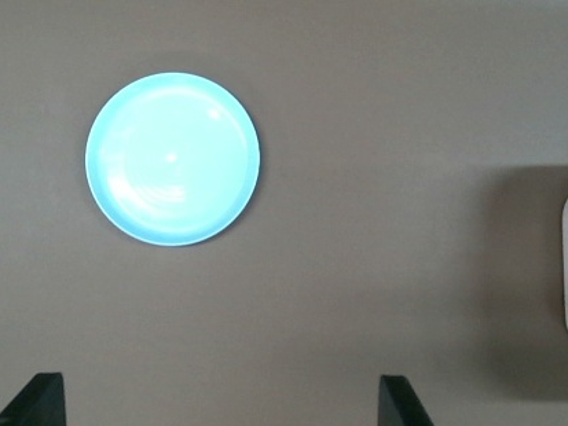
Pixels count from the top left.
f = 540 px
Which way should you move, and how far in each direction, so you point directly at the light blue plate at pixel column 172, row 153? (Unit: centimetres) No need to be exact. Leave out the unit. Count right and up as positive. [-8, 8]
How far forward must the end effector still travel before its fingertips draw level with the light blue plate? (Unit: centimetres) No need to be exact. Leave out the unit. 43
